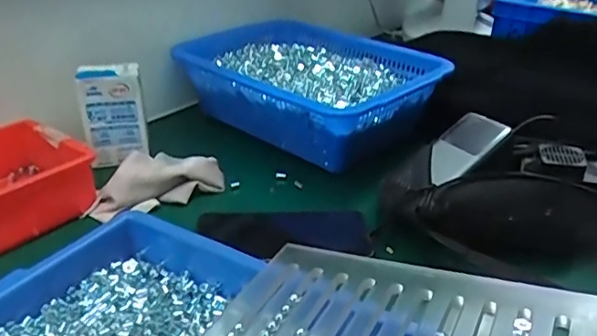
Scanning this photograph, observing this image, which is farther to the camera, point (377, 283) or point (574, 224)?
point (574, 224)

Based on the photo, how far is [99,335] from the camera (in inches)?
14.96

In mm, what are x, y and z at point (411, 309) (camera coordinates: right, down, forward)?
(72, 91, 351)

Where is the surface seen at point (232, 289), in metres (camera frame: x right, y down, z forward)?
(-0.051, 0.094, 0.423)

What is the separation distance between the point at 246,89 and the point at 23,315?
1.109 ft

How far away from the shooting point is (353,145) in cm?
58.4

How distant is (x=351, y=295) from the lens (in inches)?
14.60

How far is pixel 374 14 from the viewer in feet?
3.414

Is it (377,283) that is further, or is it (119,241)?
(119,241)

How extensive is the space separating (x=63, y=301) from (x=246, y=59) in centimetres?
42.4

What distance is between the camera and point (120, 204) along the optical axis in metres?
0.536

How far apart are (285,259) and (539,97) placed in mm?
530

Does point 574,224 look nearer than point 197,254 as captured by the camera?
No

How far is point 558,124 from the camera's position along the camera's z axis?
1.971 ft

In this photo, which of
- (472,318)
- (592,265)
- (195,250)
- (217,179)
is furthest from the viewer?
(217,179)

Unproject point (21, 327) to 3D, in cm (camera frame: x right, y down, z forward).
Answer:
(-19.2, 11.0, 38.0)

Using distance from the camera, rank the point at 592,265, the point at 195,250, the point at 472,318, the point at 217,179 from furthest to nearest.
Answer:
the point at 217,179 > the point at 592,265 > the point at 195,250 > the point at 472,318

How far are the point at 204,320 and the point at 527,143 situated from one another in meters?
0.390

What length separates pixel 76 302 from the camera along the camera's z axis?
408 millimetres

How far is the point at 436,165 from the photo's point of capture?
1.879 feet

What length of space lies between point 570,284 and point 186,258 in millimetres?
324

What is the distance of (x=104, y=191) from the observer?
54.0 centimetres

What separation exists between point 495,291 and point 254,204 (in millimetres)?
312
